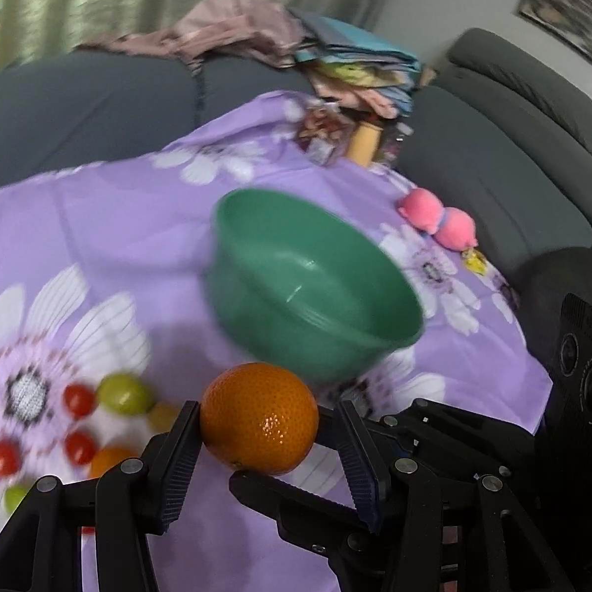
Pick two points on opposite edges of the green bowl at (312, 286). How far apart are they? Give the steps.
Real size ≈ 15.9 cm
Edges: (214, 235), (396, 350)
Size in pixels = √((396 - 214)² + (350 - 235)²) = 215 px
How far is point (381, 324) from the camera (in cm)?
32.0
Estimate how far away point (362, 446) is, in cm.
8.8
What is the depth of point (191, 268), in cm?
31.0
